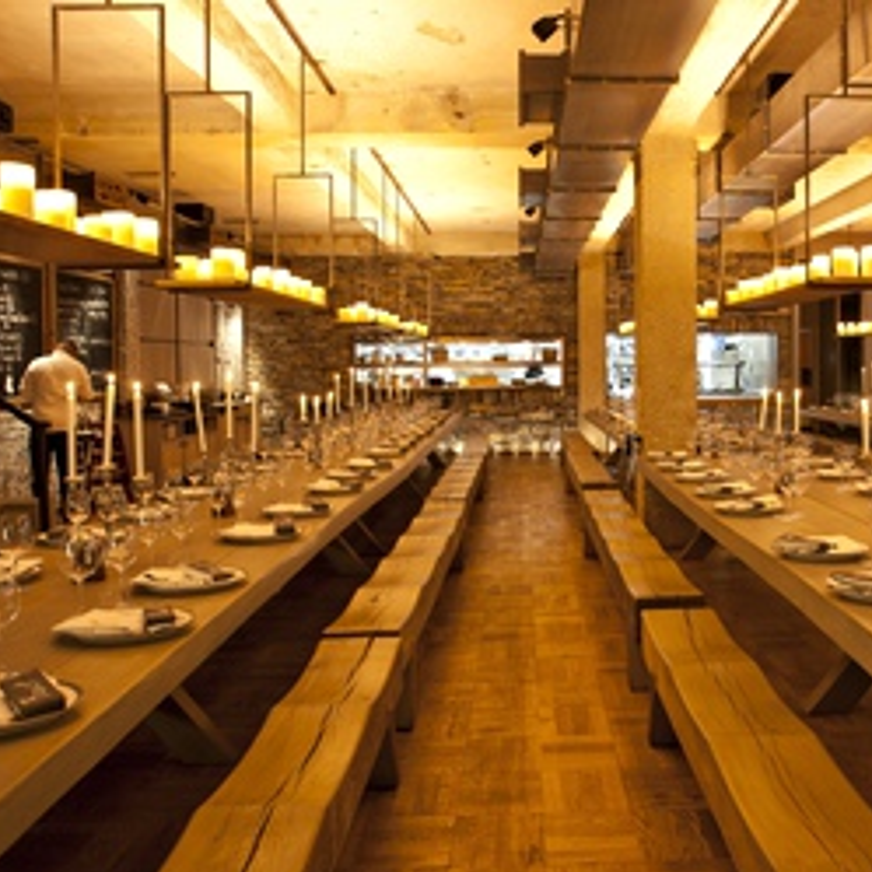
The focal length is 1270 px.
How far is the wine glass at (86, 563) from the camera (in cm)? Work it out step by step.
Opposite edges: (85, 526), (85, 610)
True size ≈ 23.6 cm
Size in the image = 610 − 526 = 84 px
Depth = focal length × true size ÷ size in the image = 1270 × 23.6 ÷ 84 = 356.8 cm
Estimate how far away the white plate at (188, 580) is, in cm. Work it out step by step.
Opposite edges: (130, 583), (246, 575)
True size ≈ 34.8 cm
Size in the image = √((246 − 130)² + (583 − 575)²) = 116 px
Depth = focal length × true size ÷ size in the image = 1270 × 34.8 ÷ 116 = 381.0 cm
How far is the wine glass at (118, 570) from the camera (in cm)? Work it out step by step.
Opposite edges: (121, 527), (121, 603)
True size ≈ 23.0 cm
Size in the image = 603 − 527 = 76 px
Depth = focal length × true size ÷ size in the image = 1270 × 23.0 ÷ 76 = 384.3 cm
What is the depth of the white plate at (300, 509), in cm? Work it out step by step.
Opposite edges: (262, 511), (330, 508)
True size ≈ 29.4 cm
Size in the image = √((330 − 262)² + (511 − 508)²) = 68 px
Depth = focal length × true size ÷ size in the image = 1270 × 29.4 ÷ 68 = 549.1 cm
